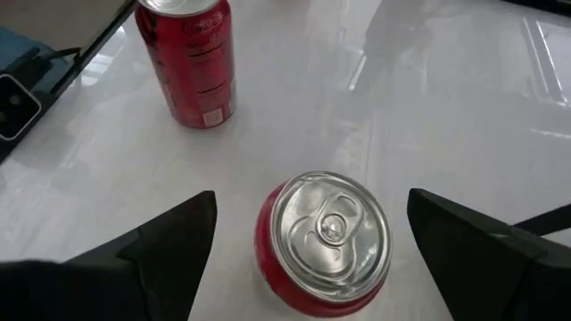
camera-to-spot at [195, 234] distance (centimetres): 9
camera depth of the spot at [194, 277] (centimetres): 9
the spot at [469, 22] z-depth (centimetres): 42
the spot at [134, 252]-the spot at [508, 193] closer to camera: spot at [134, 252]
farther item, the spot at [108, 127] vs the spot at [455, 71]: spot at [455, 71]
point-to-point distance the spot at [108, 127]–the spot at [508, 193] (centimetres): 40
